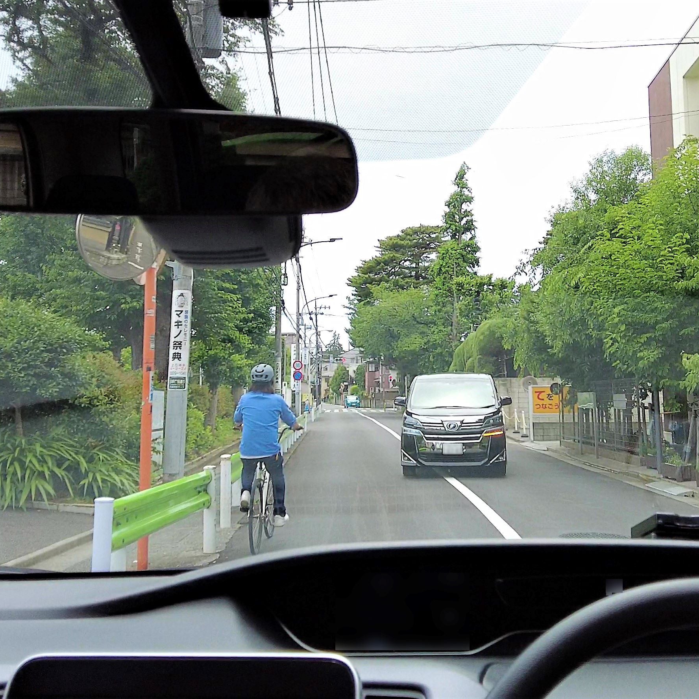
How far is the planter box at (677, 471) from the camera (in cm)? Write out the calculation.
Edge pixels: (661, 471), (693, 473)
Actual size ≈ 20.2 cm
Size in the image = √((693 - 661)² + (473 - 471)²) = 32 px
Focal length ≈ 710 px
Depth = focal length × actual size / size in the image = 710 × 20.2 / 32 = 448.2 cm
